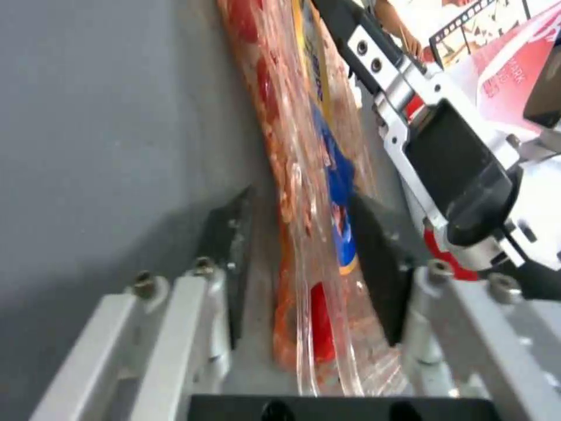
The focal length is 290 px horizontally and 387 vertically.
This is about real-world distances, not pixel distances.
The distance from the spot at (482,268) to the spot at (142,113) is 0.166 meters.
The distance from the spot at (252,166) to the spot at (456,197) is 0.095 meters.
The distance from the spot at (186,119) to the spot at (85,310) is 0.065 meters.
